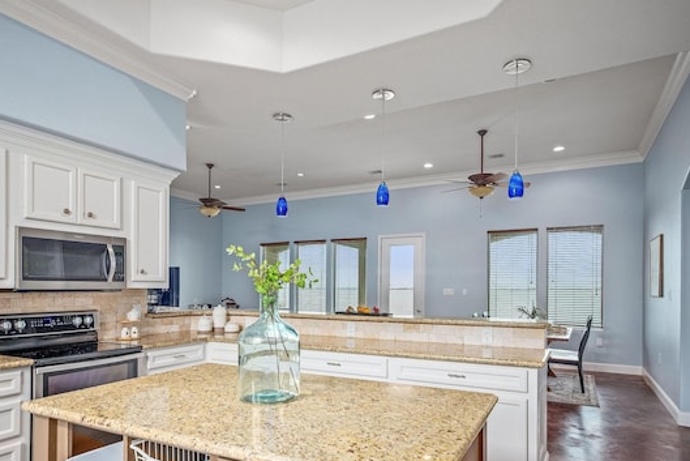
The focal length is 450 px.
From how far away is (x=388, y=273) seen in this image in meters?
7.78

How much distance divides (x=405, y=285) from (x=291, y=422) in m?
6.42

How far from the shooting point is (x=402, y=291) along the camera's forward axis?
7630 mm

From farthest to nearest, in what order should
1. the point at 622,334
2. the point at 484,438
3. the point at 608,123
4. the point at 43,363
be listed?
the point at 622,334, the point at 608,123, the point at 43,363, the point at 484,438

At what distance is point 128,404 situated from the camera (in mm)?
1527

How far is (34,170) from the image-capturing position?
108 inches

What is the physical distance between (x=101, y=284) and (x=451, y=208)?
546 cm

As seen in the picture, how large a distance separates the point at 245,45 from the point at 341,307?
19.3 ft

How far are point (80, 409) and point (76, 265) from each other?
1849 millimetres

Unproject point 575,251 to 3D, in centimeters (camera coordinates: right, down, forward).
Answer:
(336, 31, 645)

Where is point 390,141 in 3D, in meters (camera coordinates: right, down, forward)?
(0.58, -1.11, 5.68)

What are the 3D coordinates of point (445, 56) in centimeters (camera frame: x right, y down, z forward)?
(64, -111, 289)

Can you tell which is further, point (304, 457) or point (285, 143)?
point (285, 143)

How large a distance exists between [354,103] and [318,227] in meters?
4.99

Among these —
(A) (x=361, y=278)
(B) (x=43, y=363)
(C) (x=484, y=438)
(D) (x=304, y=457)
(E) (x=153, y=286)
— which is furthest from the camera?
(A) (x=361, y=278)

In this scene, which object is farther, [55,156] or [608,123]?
[608,123]

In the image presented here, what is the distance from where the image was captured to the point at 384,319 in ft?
11.7

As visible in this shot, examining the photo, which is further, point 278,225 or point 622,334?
point 278,225

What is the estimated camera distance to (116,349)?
3.05 meters

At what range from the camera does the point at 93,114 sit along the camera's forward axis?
2.96 meters

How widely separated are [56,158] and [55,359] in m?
1.25

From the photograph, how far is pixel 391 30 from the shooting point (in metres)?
2.72

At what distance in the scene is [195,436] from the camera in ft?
3.95
